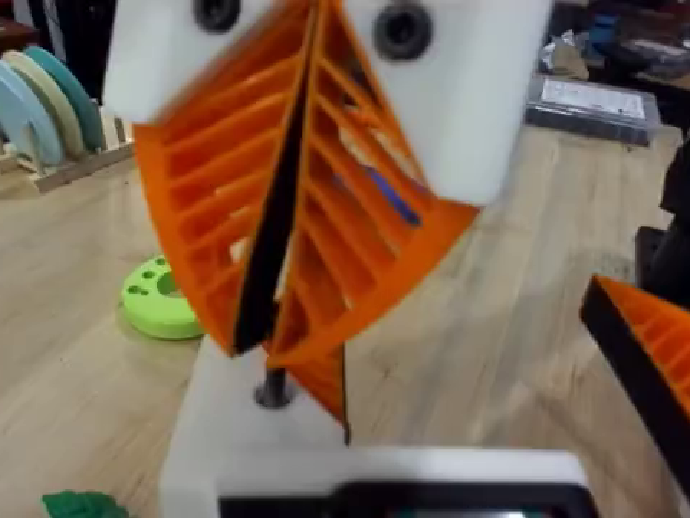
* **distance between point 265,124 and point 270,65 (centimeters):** 1.4
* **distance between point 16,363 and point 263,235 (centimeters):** 31.5
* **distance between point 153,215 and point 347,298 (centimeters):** 6.0
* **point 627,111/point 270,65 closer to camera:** point 270,65
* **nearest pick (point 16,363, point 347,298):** point 347,298
